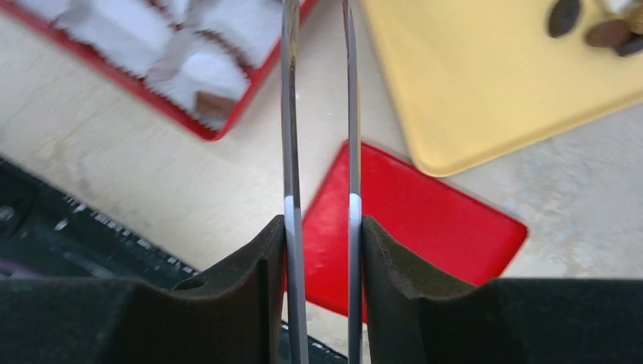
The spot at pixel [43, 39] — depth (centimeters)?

29.5 cm

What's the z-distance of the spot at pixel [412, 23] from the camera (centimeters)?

30.6 cm

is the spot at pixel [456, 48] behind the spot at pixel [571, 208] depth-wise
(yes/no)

No

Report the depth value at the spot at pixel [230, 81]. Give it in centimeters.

30.2 cm

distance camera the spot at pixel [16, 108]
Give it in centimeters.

31.3 cm

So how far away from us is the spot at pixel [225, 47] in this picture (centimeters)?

28.4 cm

